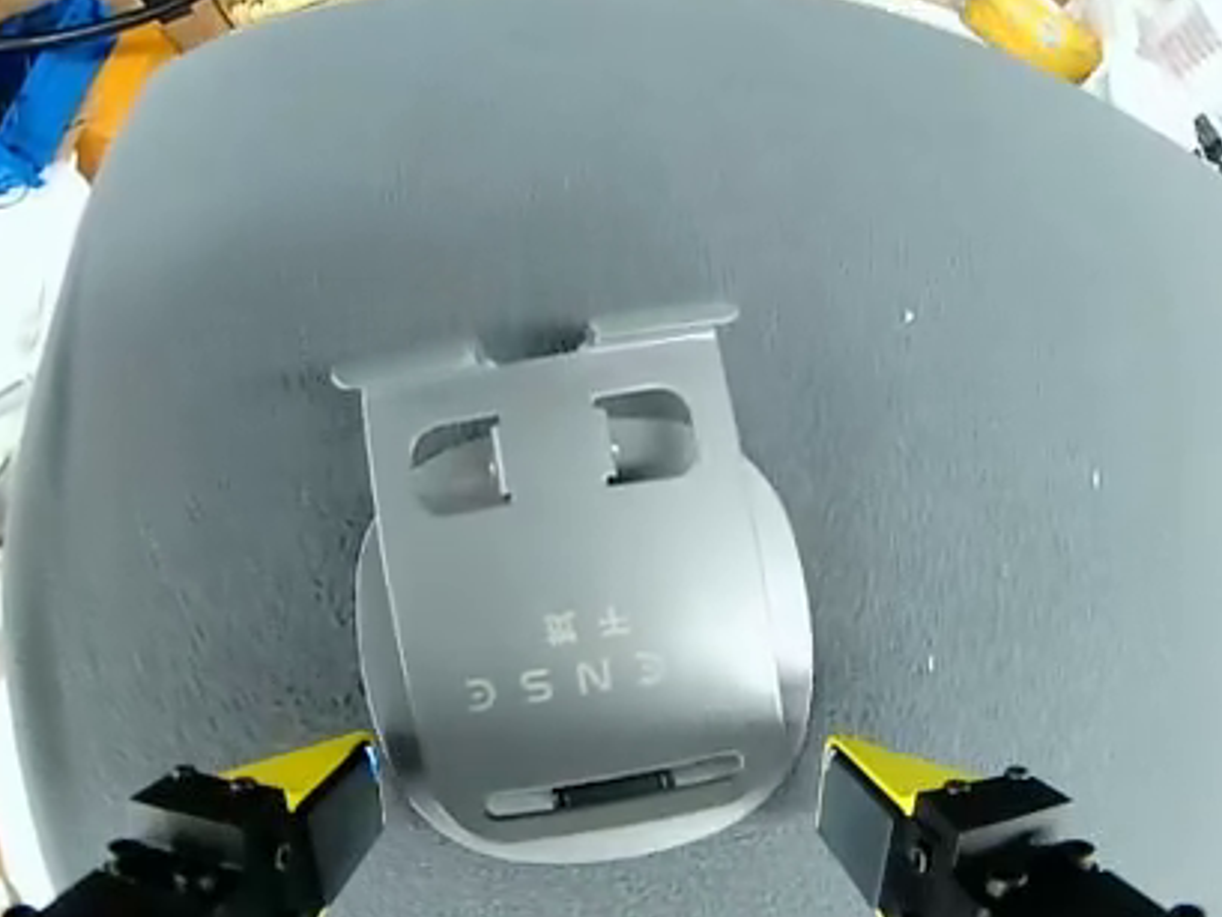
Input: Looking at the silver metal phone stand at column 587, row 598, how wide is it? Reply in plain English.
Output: Probably around 83 mm.
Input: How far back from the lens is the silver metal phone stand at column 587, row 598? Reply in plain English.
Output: Roughly 96 mm from the viewpoint.
